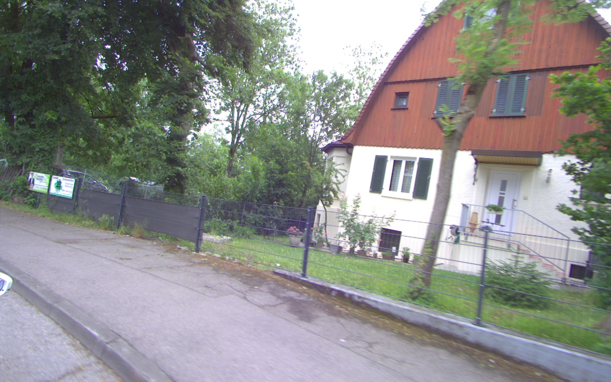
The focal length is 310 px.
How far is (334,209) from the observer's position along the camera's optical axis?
47.5 ft

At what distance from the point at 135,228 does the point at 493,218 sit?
1056 cm

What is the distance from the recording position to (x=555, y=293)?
6249 millimetres

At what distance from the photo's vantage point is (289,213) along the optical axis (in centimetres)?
1832

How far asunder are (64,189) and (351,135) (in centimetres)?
982

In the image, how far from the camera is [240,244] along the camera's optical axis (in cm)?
852

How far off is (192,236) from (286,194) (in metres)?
11.1

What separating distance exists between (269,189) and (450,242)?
9.08 m

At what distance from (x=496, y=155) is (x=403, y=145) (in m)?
3.19

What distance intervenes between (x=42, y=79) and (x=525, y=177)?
14551 millimetres

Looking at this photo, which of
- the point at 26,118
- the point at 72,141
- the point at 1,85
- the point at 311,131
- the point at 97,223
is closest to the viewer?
the point at 97,223

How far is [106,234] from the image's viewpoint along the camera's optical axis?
6588mm

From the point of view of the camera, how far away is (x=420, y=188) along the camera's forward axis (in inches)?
458

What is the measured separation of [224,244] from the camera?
8.89 metres

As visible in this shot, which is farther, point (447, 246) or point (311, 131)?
point (311, 131)

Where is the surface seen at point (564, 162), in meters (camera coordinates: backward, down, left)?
(-9.37, -1.06, -7.68)

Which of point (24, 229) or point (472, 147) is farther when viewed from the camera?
point (472, 147)

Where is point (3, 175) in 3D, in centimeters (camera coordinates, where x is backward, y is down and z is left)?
(-922, -69, 889)

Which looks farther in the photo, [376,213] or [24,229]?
[376,213]

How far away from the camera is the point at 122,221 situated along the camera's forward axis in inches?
284

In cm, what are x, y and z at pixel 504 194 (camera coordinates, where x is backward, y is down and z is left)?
(-1032, -18, -650)

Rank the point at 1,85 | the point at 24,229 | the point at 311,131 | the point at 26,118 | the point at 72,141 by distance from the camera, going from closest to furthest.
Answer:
the point at 24,229 → the point at 1,85 → the point at 26,118 → the point at 72,141 → the point at 311,131

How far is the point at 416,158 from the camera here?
12.1m
